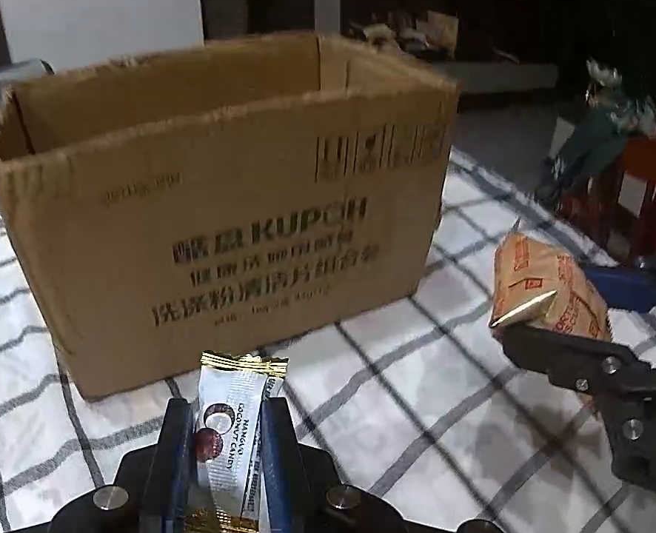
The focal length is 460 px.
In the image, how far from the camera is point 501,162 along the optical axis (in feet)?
7.361

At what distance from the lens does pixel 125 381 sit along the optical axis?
0.752 ft

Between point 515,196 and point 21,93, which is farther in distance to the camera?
point 515,196

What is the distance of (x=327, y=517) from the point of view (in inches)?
2.97

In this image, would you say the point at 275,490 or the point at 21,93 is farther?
the point at 21,93

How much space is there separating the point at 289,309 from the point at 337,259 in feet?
0.132

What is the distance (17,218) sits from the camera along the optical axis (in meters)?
0.146

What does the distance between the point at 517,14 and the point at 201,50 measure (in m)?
3.341

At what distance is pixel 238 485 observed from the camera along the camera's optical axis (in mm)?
108

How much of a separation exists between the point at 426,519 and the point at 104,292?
0.192 m

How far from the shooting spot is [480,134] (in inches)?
99.26

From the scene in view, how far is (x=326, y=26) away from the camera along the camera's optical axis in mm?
2498

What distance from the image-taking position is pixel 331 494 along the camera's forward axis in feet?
0.262

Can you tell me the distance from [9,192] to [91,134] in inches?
5.99

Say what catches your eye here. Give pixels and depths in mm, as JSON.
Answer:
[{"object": "open cardboard box", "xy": [232, 209], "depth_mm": 199}]

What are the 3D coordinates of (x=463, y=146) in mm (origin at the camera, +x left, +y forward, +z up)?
(-750, 2339, 643)

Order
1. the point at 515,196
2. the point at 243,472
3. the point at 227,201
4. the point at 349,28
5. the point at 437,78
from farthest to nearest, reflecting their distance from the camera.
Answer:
the point at 349,28
the point at 515,196
the point at 437,78
the point at 227,201
the point at 243,472

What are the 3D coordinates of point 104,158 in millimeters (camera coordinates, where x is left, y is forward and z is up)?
(82, 153, 42)
